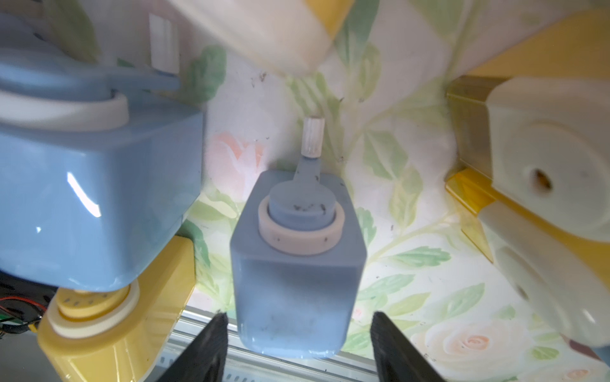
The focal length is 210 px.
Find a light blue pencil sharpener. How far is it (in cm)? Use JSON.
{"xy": [297, 242], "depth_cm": 7.8}
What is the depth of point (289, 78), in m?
0.113
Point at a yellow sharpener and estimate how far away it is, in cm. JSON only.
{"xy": [102, 333], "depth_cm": 10.8}
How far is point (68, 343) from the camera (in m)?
0.103
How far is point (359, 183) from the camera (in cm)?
14.3
